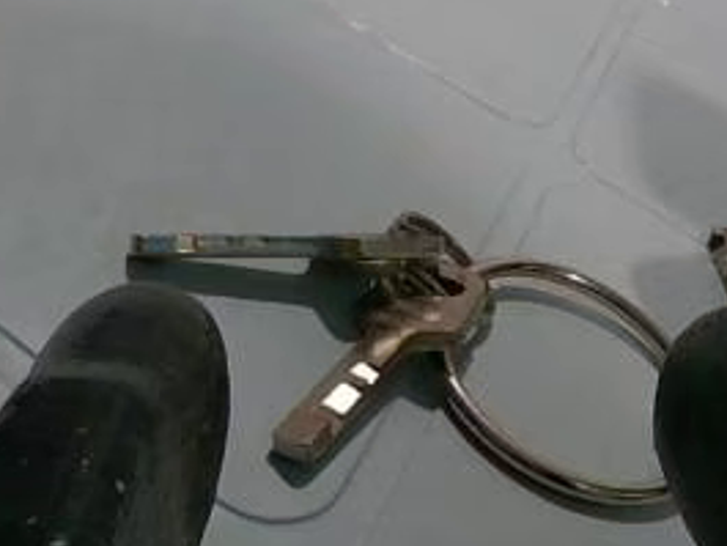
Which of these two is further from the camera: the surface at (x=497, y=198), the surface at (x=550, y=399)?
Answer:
The surface at (x=497, y=198)
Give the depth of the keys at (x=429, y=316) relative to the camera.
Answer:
143 millimeters
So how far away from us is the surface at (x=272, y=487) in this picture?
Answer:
121 millimeters
